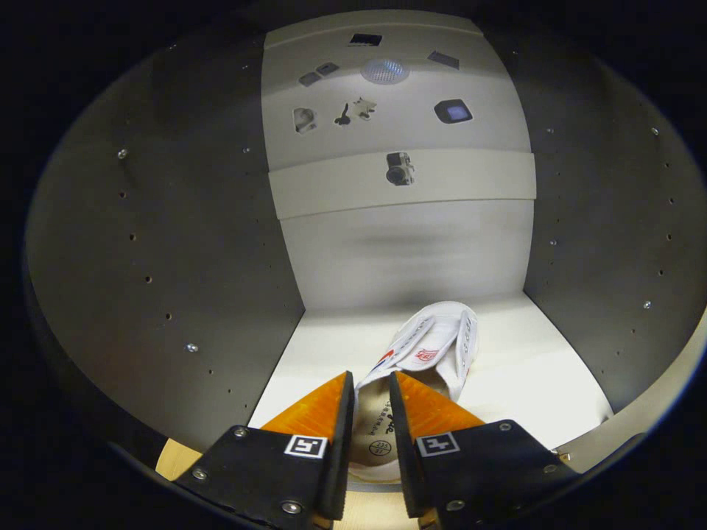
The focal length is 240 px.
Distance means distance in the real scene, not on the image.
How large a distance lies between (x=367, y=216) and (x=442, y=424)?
249 mm

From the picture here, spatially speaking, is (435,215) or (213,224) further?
(435,215)

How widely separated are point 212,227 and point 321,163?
15.1cm

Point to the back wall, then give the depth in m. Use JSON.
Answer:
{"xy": [409, 250], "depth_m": 0.288}

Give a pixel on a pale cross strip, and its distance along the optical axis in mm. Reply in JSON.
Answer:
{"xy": [468, 181], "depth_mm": 241}

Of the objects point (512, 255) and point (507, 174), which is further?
point (512, 255)

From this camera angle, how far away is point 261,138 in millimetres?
252

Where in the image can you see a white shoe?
(434, 343)

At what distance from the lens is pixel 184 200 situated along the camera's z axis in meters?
0.15

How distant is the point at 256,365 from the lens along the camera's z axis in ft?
0.69

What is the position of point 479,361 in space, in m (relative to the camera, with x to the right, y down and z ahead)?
(0.124, 0.111, 0.200)

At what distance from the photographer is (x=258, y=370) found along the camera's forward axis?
8.26 inches

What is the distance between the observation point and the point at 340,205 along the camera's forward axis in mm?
277

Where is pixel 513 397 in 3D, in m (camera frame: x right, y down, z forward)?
(0.139, 0.133, 0.146)

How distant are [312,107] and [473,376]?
386 millimetres

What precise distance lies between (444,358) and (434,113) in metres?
0.29

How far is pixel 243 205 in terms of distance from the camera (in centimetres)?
22.6

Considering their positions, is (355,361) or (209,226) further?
(355,361)

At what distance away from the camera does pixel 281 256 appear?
300mm

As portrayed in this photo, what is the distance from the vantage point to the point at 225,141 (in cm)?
18.8
